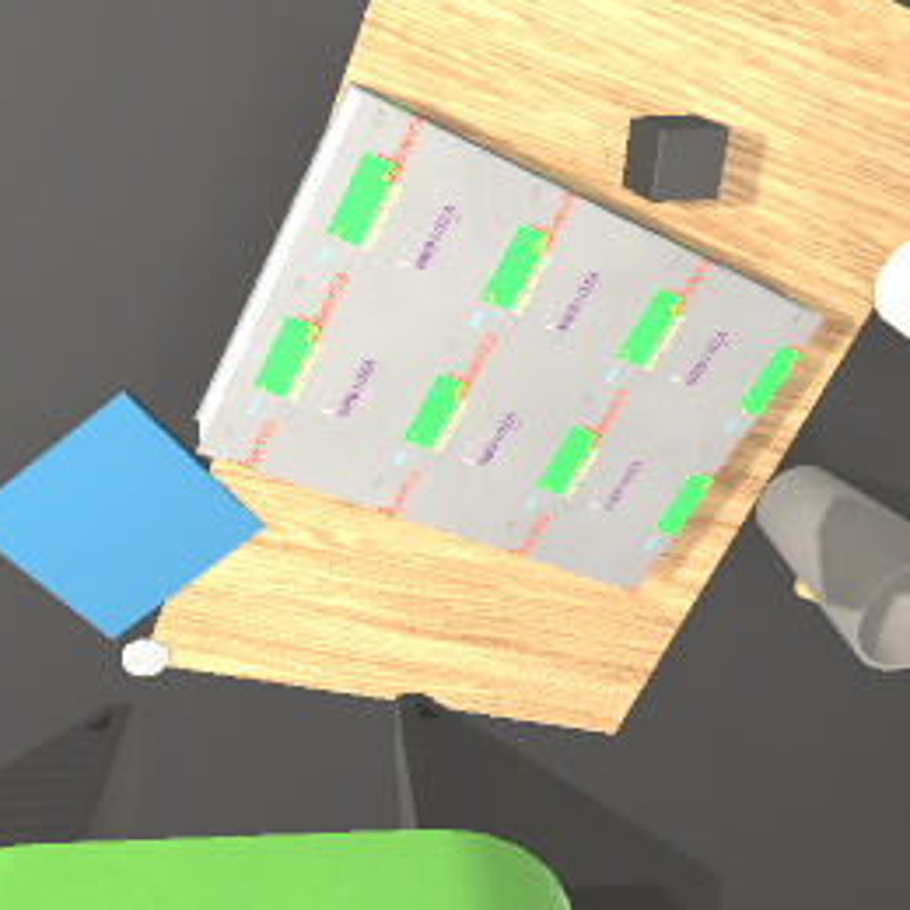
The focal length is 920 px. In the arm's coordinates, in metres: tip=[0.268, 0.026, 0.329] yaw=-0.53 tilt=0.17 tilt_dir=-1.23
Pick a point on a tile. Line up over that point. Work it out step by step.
Tile: pixel (113, 516)
Spot straight below the gripper: (209, 236)
Gap right in the picture ≈ -0.055 m
Gap up in the picture ≈ -0.133 m
Picture right, in the arm's axes = (cos(yaw), sin(yaw)) = (cos(-0.53), sin(-0.53)) = (0.863, -0.506)
Picture up, in the arm's axes = (-sin(yaw), cos(yaw)) = (0.506, 0.863)
Move = gap right × picture right + gap up × picture up = -0.055 × (0.863, -0.506) + (-0.133) × (0.506, 0.863) = (-0.115, -0.087) m
New position = tip + move = (0.268, 0.026) + (-0.115, -0.087) = (0.153, -0.061) m
Distance to move = √((-0.115)² + (-0.087)²) = 0.144 m
Lined up to begin with (within 0.02 m)? 0.144 ≥ 0.02, so no
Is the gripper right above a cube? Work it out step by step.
Cube: pixel (673, 159)
Spot straight below the gripper: (209, 236)
Gap right in the picture ≈ 0.191 m
Gap up in the picture ≈ 0.031 m
Picture right, in the arm's axes = (cos(yaw), sin(yaw)) = (cos(-0.53), sin(-0.53)) = (0.863, -0.506)
Picture up, in the arm's axes = (-sin(yaw), cos(yaw)) = (0.506, 0.863)
Move = gap right × picture right + gap up × picture up = 0.191 × (0.863, -0.506) + 0.031 × (0.506, 0.863) = (0.181, -0.070) m
New position = tip + move = (0.268, 0.026) + (0.181, -0.070) = (0.449, -0.044) m
Distance to move = √(0.181² + (-0.070)²) = 0.194 m
Lined up (within 0.02 m)? 0.194 ≥ 0.02, so no
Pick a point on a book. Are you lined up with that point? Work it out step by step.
Book: pixel (491, 351)
Spot straight below the gripper: (209, 236)
Gap right in the picture ≈ 0.117 m
Gap up in the picture ≈ -0.049 m
Picture right, in the arm's axes = (cos(yaw), sin(yaw)) = (cos(-0.53), sin(-0.53)) = (0.863, -0.506)
Picture up, in the arm's axes = (-sin(yaw), cos(yaw)) = (0.506, 0.863)
Move = gap right × picture right + gap up × picture up = 0.117 × (0.863, -0.506) + (-0.049) × (0.506, 0.863) = (0.076, -0.101) m
New position = tip + move = (0.268, 0.026) + (0.076, -0.101) = (0.344, -0.075) m
Distance to move = √(0.076² + (-0.101)²) = 0.126 m
Lined up (within 0.02 m)? 0.126 ≥ 0.02, so no
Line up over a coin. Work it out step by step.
Coin: pixel (145, 656)
Spot straight below the gripper: (209, 236)
Gap right in the picture ≈ -0.050 m
Gap up in the picture ≈ -0.222 m
Picture right, in the arm's axes = (cos(yaw), sin(yaw)) = (cos(-0.53), sin(-0.53)) = (0.863, -0.506)
Picture up, in the arm's axes = (-sin(yaw), cos(yaw)) = (0.506, 0.863)
Move = gap right × picture right + gap up × picture up = -0.050 × (0.863, -0.506) + (-0.222) × (0.506, 0.863) = (-0.155, -0.166) m
New position = tip + move = (0.268, 0.026) + (-0.155, -0.166) = (0.113, -0.140) m
Distance to move = √((-0.155)² + (-0.166)²) = 0.227 m
Lined up to begin with (within 0.02 m)? 0.227 ≥ 0.02, so no
